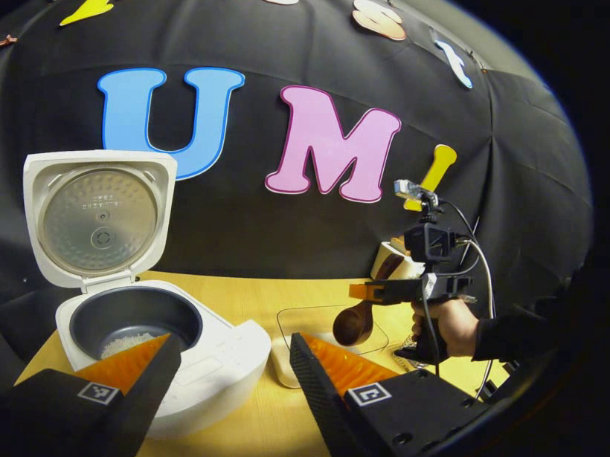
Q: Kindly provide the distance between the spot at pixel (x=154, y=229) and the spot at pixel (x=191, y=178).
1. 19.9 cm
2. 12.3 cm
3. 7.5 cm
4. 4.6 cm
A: 1
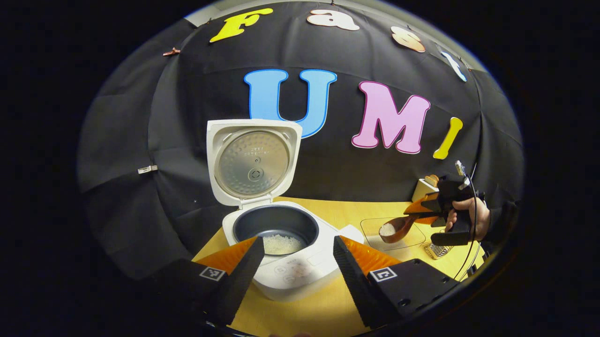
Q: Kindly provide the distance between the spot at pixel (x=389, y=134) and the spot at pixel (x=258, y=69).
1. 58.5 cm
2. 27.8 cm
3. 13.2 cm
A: 1
